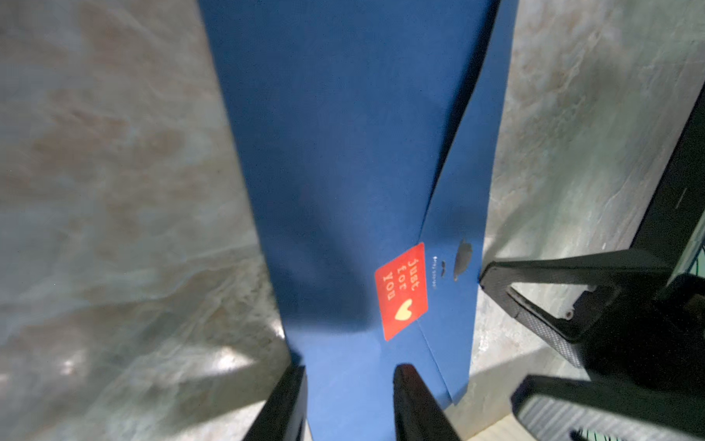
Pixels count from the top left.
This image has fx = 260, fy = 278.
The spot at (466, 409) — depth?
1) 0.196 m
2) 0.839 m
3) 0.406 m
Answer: 1
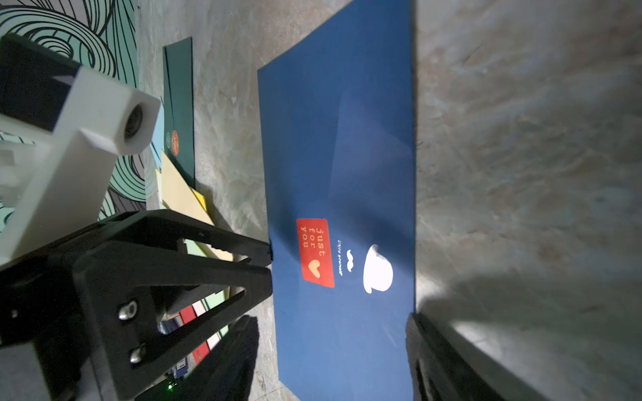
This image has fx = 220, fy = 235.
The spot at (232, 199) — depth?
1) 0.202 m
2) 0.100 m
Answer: 1
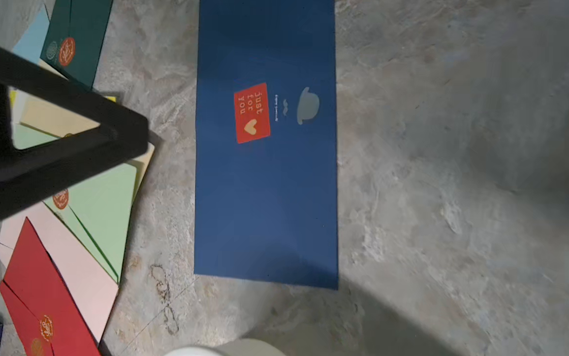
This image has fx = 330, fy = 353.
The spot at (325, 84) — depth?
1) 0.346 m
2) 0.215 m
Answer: 2
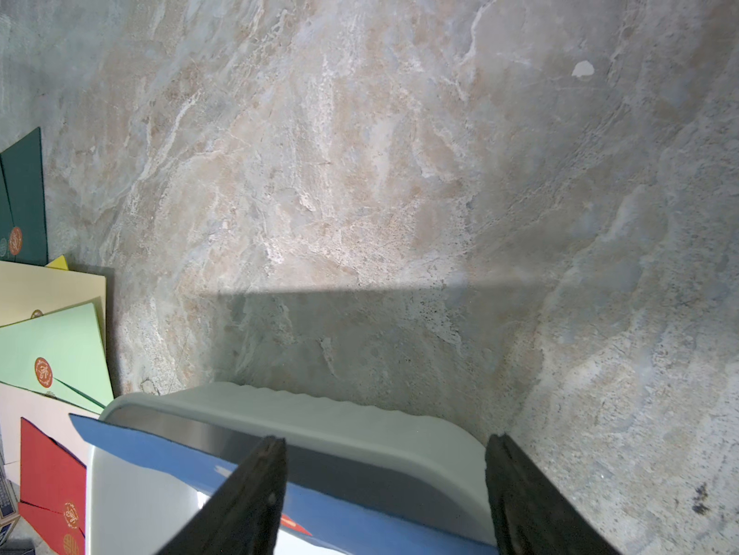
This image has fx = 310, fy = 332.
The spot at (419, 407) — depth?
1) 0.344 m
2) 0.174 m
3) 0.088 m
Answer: 2
